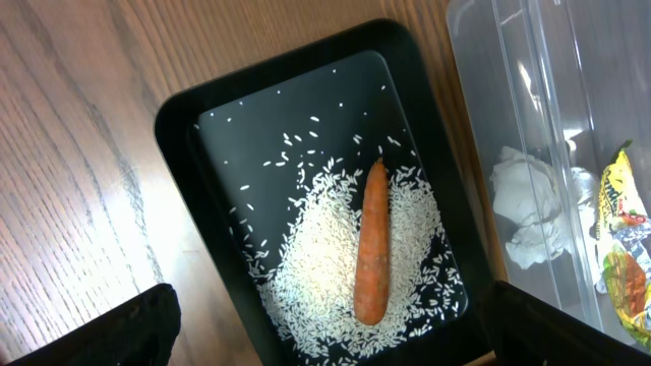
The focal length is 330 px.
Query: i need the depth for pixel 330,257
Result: 27.5 cm.
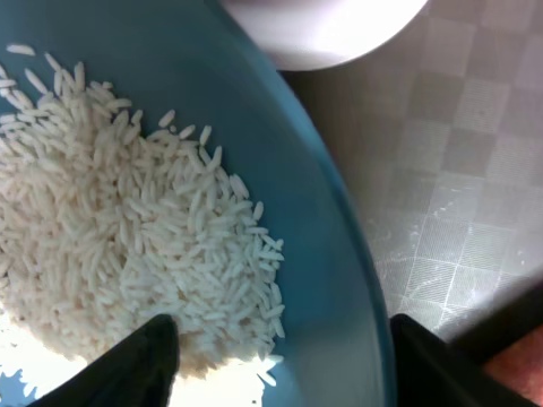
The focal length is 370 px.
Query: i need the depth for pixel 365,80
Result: 9.5 cm.
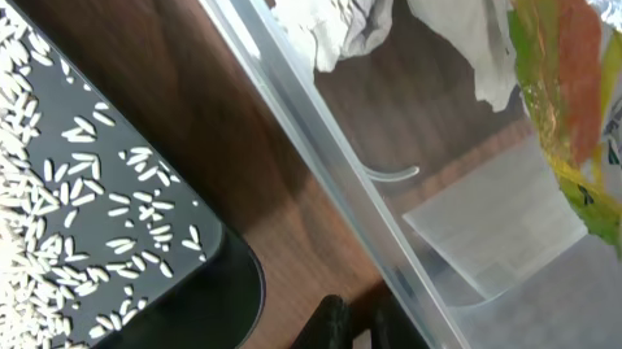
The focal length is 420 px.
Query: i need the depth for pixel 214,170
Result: 15.2 cm.
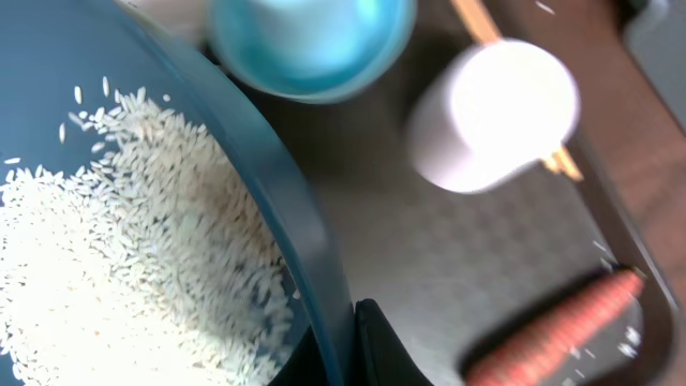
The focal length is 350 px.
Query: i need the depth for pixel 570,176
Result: 23.0 cm.
